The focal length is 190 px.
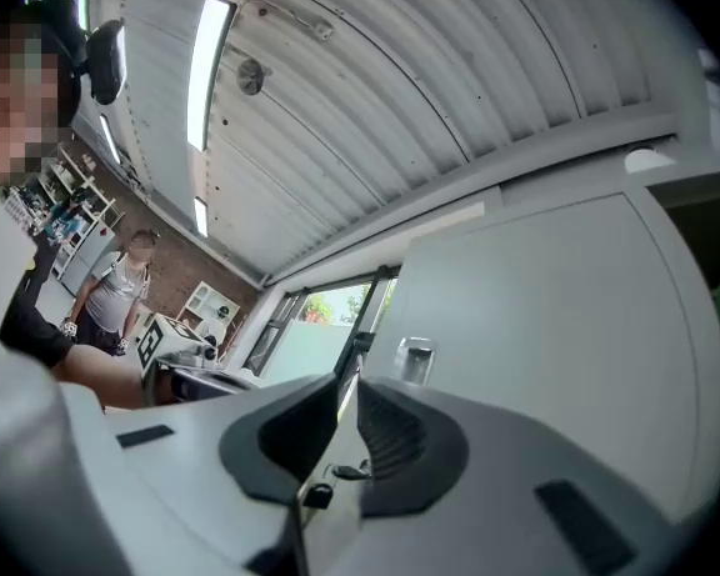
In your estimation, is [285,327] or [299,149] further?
[285,327]

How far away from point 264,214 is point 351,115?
5.651ft

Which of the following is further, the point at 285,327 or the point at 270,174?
the point at 285,327

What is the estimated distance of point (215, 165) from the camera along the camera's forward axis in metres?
1.68

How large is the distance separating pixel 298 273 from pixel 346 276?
1.02 meters

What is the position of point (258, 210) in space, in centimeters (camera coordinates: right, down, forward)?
(-132.0, -101.2, 218.2)

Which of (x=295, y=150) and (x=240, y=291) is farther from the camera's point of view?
(x=240, y=291)

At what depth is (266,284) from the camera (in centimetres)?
406.5

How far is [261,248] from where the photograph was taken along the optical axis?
3.05 metres

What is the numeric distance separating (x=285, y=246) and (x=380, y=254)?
1.76m

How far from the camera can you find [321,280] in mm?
2531

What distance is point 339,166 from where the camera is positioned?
4.386 feet

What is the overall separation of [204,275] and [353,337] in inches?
158.32

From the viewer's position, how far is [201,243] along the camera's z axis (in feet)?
10.80

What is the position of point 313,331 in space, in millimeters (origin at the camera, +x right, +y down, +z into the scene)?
(-536, 503, 2106)

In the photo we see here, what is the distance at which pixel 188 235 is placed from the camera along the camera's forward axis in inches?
125.06

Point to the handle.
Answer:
(413, 357)

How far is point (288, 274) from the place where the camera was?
315.8 cm
